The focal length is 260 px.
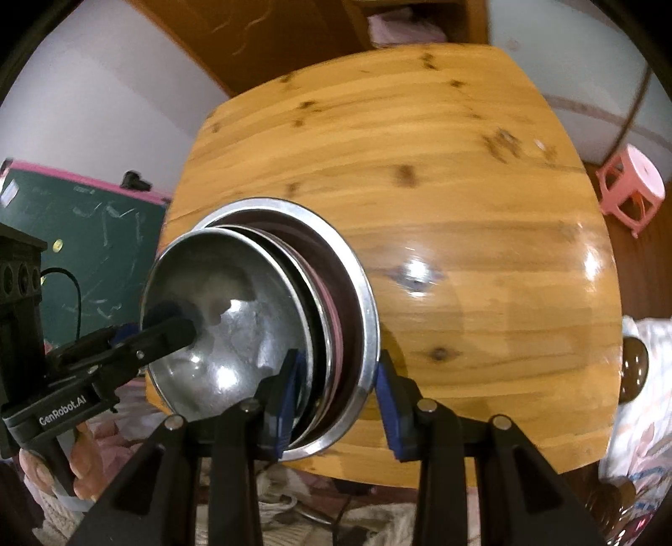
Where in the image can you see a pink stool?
[634,189]

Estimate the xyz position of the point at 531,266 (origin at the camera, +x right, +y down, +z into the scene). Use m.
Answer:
(0.180, -0.021, 0.187)

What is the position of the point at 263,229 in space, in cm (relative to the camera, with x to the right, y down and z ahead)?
(-4.1, -3.3, 13.6)

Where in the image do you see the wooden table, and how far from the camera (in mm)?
[462,252], 214 mm

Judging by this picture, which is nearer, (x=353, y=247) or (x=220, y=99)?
(x=353, y=247)

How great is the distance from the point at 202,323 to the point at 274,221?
0.075 meters

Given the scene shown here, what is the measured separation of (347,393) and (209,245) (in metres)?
0.101

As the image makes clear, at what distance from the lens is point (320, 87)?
1.112 ft

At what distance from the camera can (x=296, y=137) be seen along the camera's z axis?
32.1 centimetres

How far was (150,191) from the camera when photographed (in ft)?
1.866

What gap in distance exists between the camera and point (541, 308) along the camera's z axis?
17.7 cm

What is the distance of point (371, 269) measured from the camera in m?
0.242

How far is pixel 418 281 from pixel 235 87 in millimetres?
1681

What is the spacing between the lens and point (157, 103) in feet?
2.385

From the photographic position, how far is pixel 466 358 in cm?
19.5

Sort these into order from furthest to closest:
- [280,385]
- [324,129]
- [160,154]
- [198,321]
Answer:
[160,154] → [324,129] → [198,321] → [280,385]

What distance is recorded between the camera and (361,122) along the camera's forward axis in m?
0.288

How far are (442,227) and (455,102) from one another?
0.655ft

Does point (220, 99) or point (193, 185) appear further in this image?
point (220, 99)
